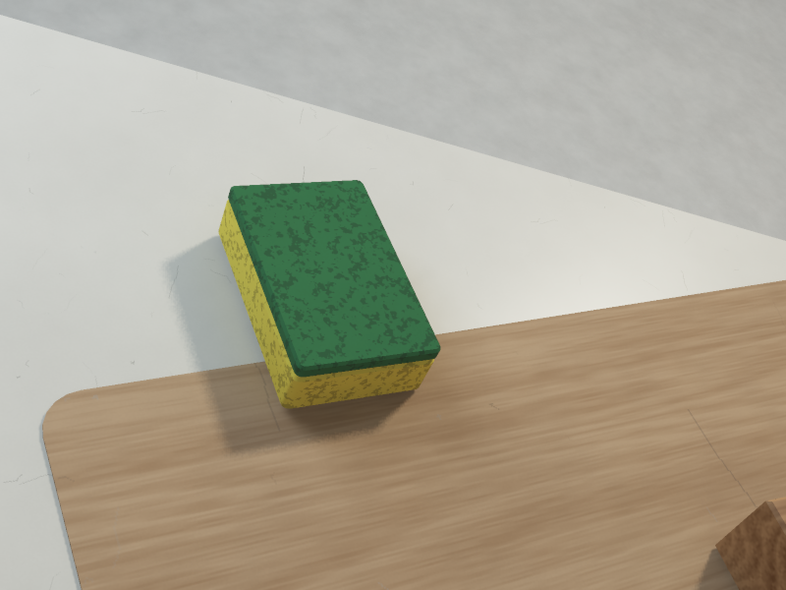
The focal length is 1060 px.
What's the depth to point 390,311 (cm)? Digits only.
38.9

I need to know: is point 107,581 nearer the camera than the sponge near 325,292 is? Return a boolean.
true

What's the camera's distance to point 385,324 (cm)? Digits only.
38.4

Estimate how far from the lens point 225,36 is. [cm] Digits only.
163.7

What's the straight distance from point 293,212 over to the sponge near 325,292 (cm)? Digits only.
3.9

